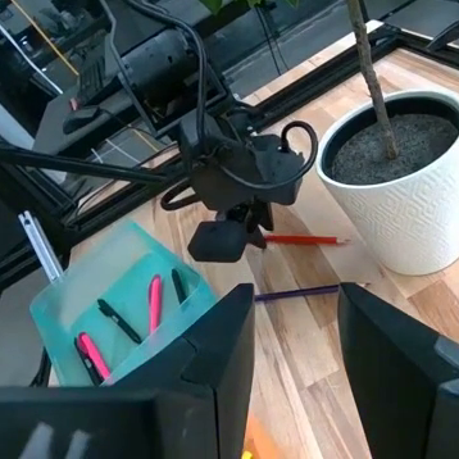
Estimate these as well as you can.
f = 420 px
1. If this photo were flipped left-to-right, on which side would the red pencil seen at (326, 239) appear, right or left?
left
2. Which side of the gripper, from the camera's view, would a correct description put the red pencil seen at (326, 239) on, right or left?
right
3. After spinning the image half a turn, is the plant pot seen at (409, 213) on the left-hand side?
yes
